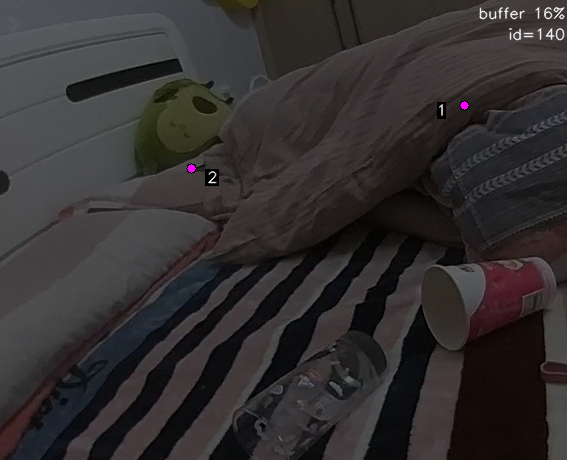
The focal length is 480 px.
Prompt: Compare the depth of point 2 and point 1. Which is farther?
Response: Point 2

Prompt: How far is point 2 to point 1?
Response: 83.3 centimeters

